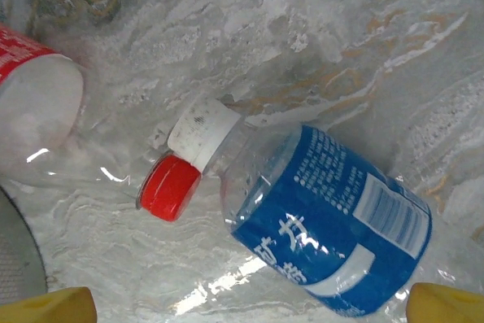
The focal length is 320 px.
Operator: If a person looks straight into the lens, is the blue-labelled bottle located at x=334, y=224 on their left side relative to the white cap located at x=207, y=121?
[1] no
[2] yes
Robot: 2
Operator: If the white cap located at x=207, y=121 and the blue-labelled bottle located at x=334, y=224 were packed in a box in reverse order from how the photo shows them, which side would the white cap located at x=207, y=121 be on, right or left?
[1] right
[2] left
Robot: 1
